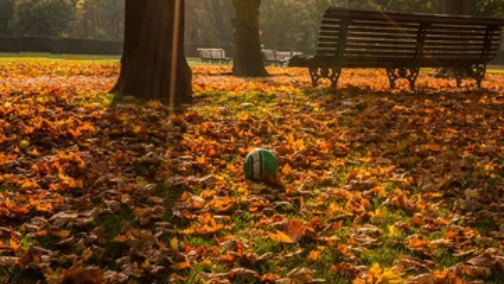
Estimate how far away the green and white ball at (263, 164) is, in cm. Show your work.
Edge pixels: (243, 164), (278, 164)
Actual span ≈ 31.6 cm
Apparent span = 278 − 243 = 35 px
Focal length ≈ 560 px
Depth = focal length × actual span / apparent span = 560 × 31.6 / 35 = 505.6 cm
